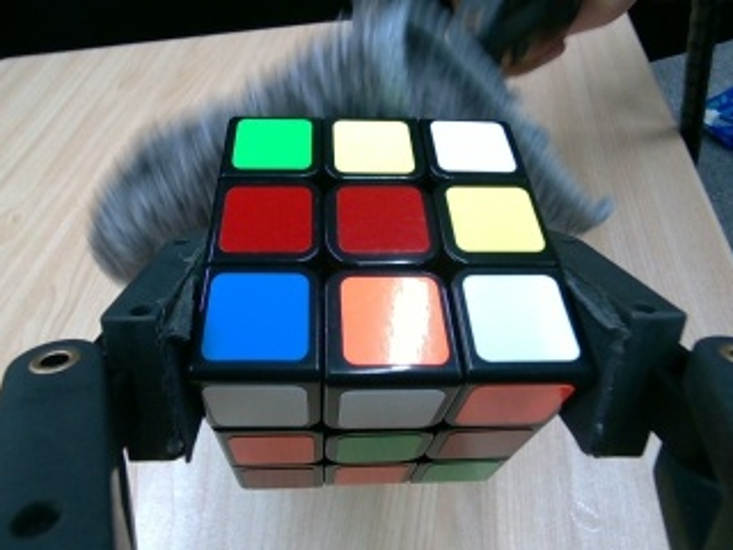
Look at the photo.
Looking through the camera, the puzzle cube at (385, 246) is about 3.3 in away.
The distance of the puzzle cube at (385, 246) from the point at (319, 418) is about 1.2 in.
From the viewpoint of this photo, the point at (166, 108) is 15.2 in away.
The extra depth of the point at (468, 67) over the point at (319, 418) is 2.0 in.
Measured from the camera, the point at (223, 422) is 3.2 in away.
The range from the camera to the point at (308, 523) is 7.4 in.
